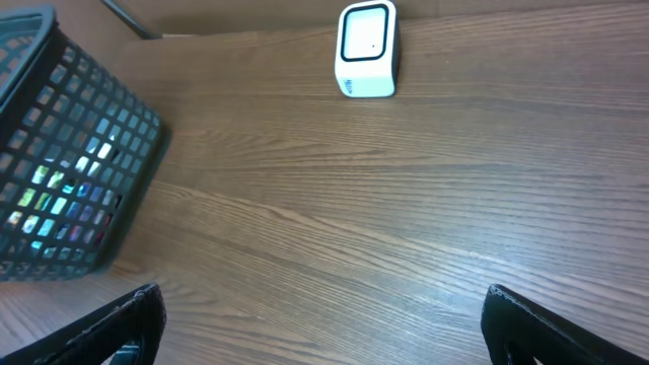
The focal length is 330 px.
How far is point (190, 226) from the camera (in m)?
0.586
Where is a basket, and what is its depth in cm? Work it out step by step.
Location: (82, 131)
Opposite edges: (81, 50), (81, 276)
Size in pixels = 276 - 50 = 226 px
Real size ≈ 37.9 cm
Distance from the camera = focal length × real size / size in pixels = 330 × 37.9 / 226 = 55.3 cm
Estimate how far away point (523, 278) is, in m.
0.365
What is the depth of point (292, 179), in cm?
53.8
